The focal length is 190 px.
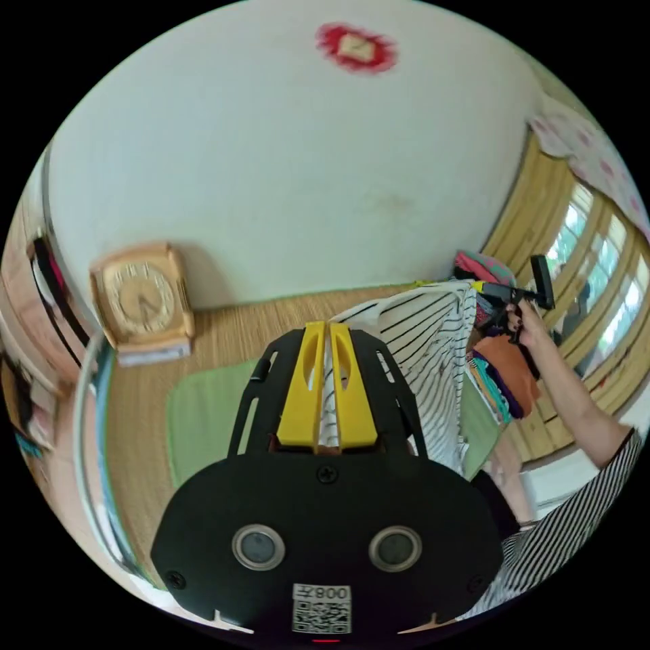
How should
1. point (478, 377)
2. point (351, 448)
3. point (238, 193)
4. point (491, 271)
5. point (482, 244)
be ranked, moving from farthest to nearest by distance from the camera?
1. point (482, 244)
2. point (491, 271)
3. point (478, 377)
4. point (238, 193)
5. point (351, 448)

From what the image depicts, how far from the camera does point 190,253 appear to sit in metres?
0.391

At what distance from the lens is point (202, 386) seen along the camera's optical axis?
0.402 metres

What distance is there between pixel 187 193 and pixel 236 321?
0.387 meters

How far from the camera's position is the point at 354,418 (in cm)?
6.8

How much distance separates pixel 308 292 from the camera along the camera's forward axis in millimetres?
707

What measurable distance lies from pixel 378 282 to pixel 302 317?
0.418 meters

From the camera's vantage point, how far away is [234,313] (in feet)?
1.871

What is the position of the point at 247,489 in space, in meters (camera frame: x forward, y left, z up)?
(0.041, 0.024, -0.047)

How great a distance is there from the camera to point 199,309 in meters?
0.533

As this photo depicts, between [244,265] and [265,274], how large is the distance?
0.252 ft

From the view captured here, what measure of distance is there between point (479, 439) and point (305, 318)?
0.734m

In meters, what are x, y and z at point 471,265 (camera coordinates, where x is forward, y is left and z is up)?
(0.821, -0.771, 0.355)

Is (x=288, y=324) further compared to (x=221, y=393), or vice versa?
(x=288, y=324)

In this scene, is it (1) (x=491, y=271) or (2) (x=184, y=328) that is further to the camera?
(1) (x=491, y=271)

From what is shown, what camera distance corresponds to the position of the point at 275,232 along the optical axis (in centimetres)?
47.1

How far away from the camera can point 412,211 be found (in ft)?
1.953

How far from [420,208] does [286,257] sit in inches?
21.45

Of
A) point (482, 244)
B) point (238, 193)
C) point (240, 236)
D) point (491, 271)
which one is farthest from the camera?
point (482, 244)

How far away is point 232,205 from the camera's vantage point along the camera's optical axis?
35.8 cm

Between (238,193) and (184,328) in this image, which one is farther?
(184,328)

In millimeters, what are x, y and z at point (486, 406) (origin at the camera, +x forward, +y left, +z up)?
(549, -610, -294)

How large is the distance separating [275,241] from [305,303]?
0.244m
